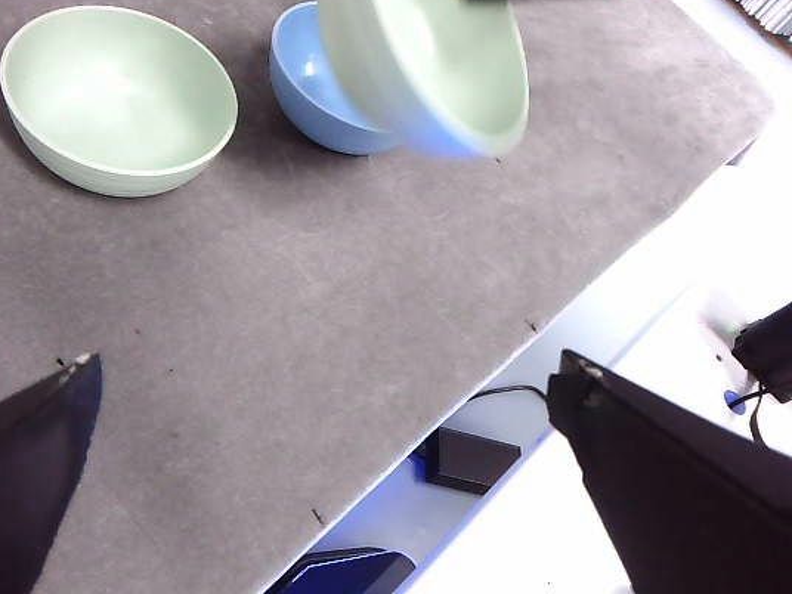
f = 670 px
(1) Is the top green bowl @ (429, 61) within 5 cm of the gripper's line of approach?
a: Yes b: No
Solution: b
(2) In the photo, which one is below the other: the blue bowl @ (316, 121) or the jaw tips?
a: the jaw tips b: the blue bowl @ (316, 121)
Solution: a
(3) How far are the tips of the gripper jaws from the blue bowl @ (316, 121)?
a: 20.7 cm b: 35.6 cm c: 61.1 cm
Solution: b
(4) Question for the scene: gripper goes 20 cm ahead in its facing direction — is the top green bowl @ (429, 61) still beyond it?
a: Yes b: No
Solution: a
